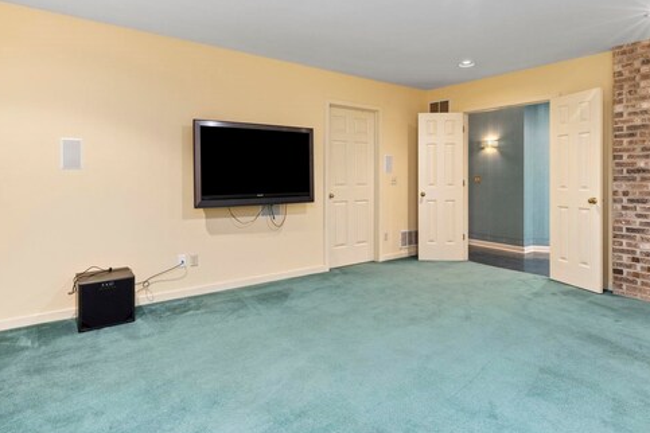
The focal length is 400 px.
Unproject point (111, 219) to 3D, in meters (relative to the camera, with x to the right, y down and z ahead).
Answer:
(-1.89, 0.02, 3.66)

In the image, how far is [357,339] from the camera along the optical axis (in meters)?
2.96

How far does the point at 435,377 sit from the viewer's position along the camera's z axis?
93.7 inches

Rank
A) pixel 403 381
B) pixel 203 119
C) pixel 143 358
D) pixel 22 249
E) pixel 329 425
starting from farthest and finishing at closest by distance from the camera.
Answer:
pixel 203 119 → pixel 22 249 → pixel 143 358 → pixel 403 381 → pixel 329 425

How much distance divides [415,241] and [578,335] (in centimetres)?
319

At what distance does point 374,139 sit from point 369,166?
0.39 m

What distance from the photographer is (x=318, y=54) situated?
13.8 feet

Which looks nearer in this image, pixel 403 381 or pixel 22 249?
pixel 403 381

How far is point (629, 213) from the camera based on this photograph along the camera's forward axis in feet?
12.3

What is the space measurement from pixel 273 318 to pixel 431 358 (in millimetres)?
1409

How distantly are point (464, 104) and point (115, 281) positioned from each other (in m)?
4.70

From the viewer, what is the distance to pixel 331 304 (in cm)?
378

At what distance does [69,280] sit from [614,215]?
5156mm

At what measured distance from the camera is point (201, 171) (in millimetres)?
3871

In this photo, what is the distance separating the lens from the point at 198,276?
4.14 m

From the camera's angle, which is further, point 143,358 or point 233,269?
point 233,269

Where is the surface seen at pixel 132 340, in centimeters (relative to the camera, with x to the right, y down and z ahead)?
(-140, 90, 307)

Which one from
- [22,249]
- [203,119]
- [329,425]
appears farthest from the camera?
[203,119]

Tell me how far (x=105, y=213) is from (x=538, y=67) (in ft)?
16.1

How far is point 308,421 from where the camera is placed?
2.01m

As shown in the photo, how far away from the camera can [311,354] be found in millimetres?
2749

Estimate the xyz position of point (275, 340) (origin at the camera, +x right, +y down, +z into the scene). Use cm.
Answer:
(-35, 90, 299)

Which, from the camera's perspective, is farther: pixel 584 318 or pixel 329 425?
pixel 584 318
